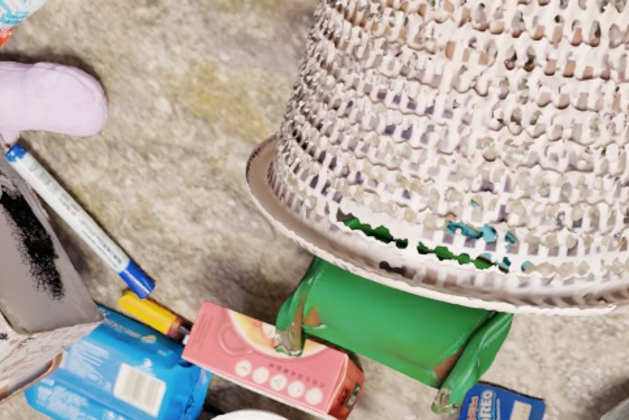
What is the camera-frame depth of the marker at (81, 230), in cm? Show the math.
Edge pixels: (8, 147), (149, 295)
Actual size parallel to the image plane ≈ 14.9 cm
Size in pixels = √((149 − 8)² + (295 − 147)²) = 204 px
Focal length ≈ 1190 px
Distance = focal length × actual size ÷ size in pixels = 1190 × 14.9 ÷ 204 = 86.9 cm
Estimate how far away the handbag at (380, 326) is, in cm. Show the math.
Edge pixels: (281, 306), (489, 367)
Actual size parallel to the image plane ≈ 13.4 cm
Size in pixels = √((489 − 281)² + (367 − 306)²) = 217 px
Distance = focal length × actual size ÷ size in pixels = 1190 × 13.4 ÷ 217 = 73.5 cm
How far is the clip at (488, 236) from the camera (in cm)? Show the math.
Edge pixels: (468, 201), (530, 266)
Actual size parallel to the image plane ≈ 5.5 cm
Size in pixels = √((530 − 468)² + (266 − 201)²) = 90 px
Distance = focal length × actual size ÷ size in pixels = 1190 × 5.5 ÷ 90 = 72.7 cm
